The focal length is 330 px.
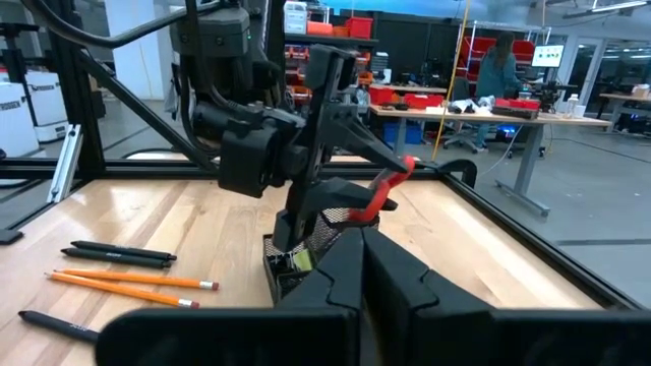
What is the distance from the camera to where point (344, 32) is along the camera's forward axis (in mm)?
2147

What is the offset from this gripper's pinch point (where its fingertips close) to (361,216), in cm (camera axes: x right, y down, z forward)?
(1.9, 0.8, 17.3)

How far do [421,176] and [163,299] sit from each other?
1.861 feet

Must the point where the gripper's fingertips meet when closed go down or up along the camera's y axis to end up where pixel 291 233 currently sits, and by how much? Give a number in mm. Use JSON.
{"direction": "down", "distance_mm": 24}

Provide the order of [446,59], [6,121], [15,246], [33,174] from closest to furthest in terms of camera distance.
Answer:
[15,246]
[33,174]
[6,121]
[446,59]

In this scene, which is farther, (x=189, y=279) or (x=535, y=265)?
(x=535, y=265)

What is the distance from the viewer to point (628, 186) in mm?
3317

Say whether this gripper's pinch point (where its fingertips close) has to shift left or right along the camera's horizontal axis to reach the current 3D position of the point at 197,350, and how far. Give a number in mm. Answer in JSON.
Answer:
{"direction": "left", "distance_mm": 24}

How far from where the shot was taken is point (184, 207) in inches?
21.45

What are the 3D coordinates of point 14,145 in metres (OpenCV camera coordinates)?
(-2.514, -0.314, 2.624)

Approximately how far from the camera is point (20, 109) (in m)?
2.691

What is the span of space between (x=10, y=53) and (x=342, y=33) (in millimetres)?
2764

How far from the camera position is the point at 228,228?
1.602ft

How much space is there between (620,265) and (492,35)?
324.7cm

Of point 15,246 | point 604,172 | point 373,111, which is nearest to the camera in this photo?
point 15,246

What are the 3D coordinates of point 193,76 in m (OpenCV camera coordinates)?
(-0.109, -0.089, 0.269)

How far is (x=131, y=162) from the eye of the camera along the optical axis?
0.687m

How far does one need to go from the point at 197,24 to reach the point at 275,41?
0.335m

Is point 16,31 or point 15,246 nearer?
point 15,246

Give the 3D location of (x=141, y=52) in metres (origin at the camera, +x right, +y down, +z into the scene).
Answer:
(-2.467, -1.768, 4.347)

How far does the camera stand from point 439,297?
0.199 feet

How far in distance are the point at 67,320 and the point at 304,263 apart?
9.05 inches

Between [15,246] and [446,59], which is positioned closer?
[15,246]

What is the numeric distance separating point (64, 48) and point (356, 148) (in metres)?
0.580

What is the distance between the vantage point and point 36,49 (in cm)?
306.6

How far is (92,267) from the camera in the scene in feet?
1.258

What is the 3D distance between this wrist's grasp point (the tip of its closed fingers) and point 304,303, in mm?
52
